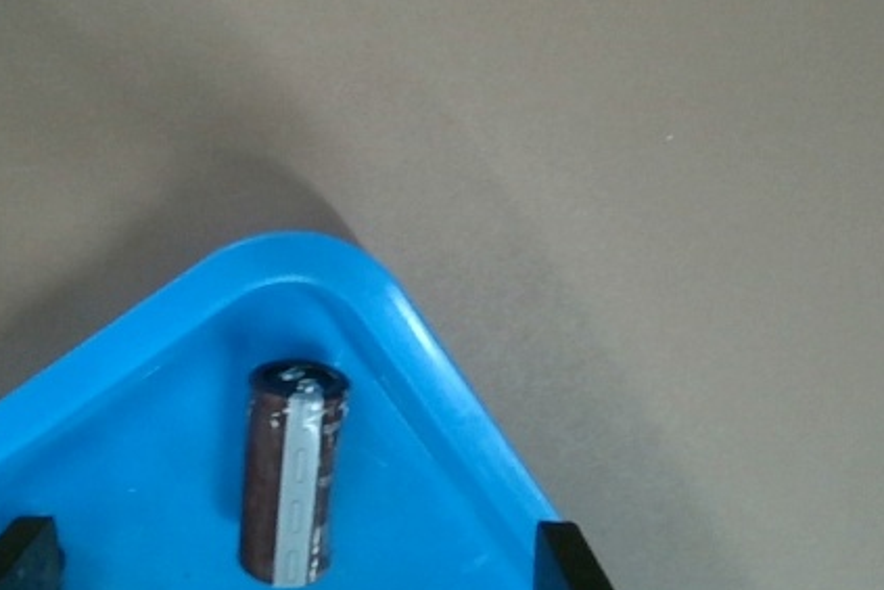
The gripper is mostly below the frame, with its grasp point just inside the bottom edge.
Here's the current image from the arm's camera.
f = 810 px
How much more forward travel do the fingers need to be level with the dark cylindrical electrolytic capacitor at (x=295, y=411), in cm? The approach-axis offset between the TCP and the dark cylindrical electrolytic capacitor at (x=295, y=411) is 5.9cm.
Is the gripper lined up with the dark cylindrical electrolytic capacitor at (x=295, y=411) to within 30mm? Yes.
